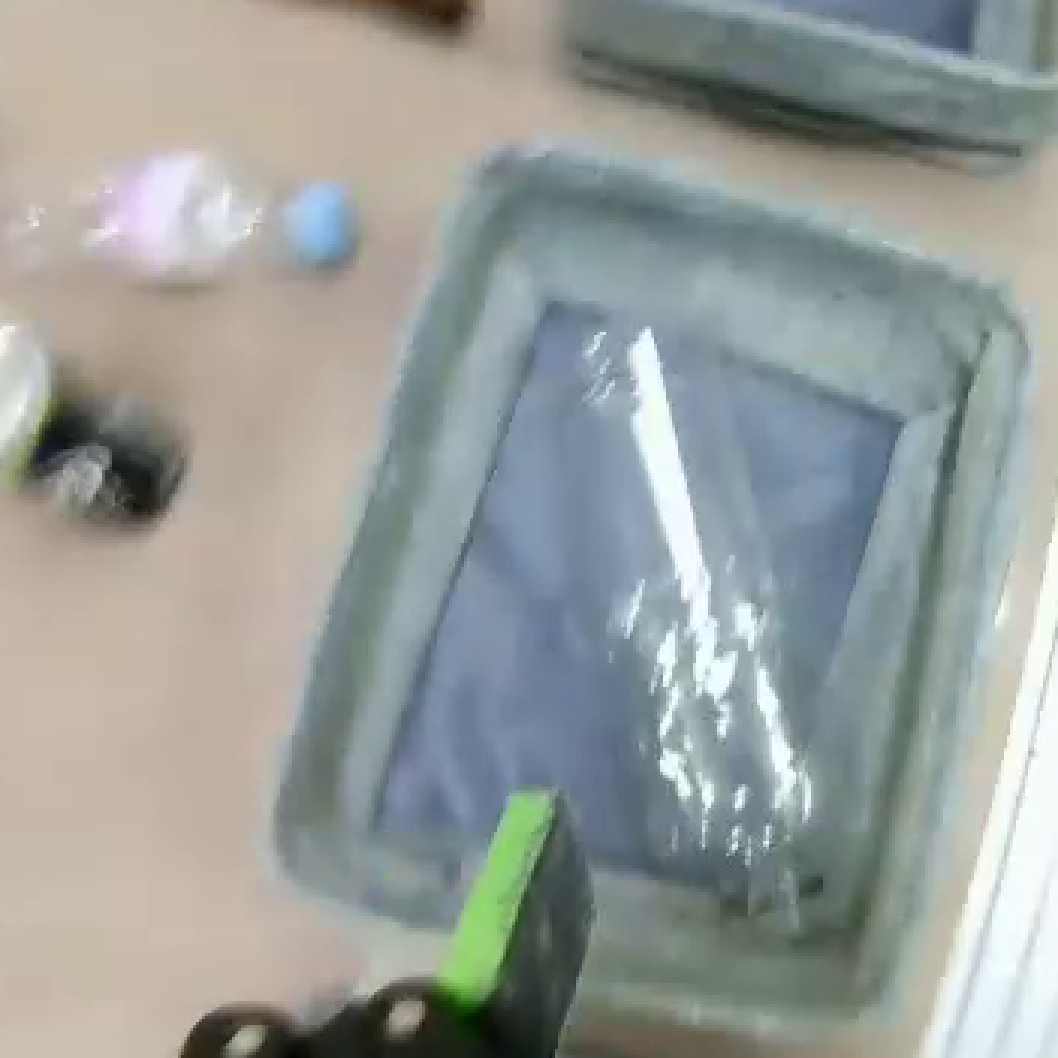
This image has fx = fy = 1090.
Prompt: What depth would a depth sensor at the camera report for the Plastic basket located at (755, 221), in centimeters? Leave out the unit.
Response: 39.8

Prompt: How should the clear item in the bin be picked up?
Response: Grip it gently but securely, since it looks thin and its shiny surface may be slippery.

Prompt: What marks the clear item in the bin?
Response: Bright white shiny glints

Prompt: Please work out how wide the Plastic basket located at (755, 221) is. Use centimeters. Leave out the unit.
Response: 22.2

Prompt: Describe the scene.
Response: A gripper with a green strip is held over a grey-green rectangular bin with a bluish bottom, and a shiny, clear item lies inside. Part of a similar bin is visible at the top. On the beige surface to the left are a clear item with a pinkish tint, a blue cap-like piece and a dark object, all blurry.

